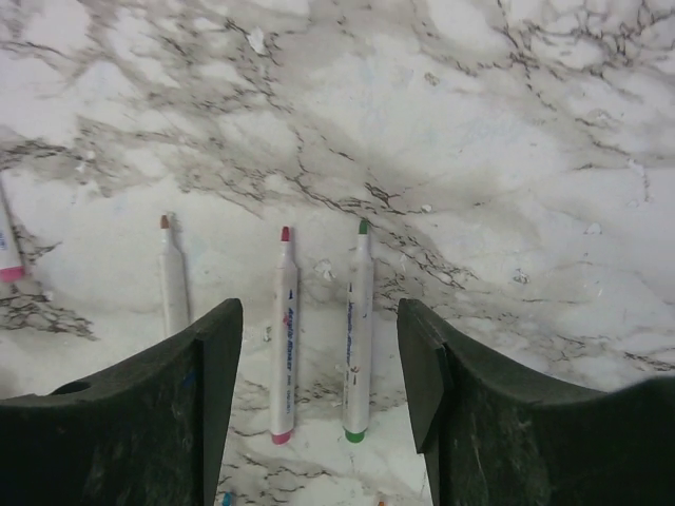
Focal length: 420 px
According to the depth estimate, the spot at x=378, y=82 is twenty centimetres from the camera.
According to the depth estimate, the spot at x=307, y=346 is twenty-two centimetres from the camera.
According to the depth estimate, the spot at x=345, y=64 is twenty-one centimetres from the camera.
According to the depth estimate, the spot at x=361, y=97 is twenty-one centimetres from the camera.
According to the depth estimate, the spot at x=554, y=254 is twenty centimetres from the camera.
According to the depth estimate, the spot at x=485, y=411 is seven centimetres from the camera.
